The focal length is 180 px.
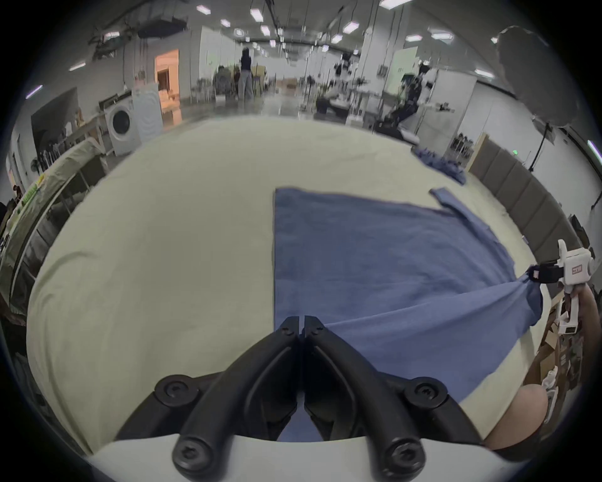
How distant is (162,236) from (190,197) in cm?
9.1

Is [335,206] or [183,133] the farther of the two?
[183,133]

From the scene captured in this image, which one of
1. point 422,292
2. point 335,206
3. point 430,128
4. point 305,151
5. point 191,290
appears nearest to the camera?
point 191,290

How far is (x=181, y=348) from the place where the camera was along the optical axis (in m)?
0.123

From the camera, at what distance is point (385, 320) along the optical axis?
6.63 inches

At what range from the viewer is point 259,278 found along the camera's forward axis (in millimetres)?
187

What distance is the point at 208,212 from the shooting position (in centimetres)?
24.4

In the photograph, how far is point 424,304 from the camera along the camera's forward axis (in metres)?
0.186

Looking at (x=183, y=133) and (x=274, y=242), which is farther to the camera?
(x=183, y=133)

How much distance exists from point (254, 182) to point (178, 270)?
0.203m

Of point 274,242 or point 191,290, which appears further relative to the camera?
point 274,242

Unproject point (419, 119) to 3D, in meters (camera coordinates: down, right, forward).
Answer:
(-2.399, 2.310, 2.423)

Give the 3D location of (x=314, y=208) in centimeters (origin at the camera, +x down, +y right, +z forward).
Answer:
(-5.2, 2.0, 27.7)

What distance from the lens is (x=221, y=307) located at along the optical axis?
15.8 cm

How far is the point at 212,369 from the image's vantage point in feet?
0.387

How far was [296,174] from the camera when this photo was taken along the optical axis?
1.130 ft

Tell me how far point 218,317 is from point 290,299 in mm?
75

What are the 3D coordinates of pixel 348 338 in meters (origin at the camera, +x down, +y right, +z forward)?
(0.094, 0.046, 0.153)

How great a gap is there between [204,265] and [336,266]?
0.515 feet

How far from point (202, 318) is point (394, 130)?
9.098 ft

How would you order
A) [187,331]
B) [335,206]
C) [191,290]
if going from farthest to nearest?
1. [335,206]
2. [191,290]
3. [187,331]

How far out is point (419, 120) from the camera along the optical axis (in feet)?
7.976

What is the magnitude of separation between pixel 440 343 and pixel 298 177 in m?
0.359
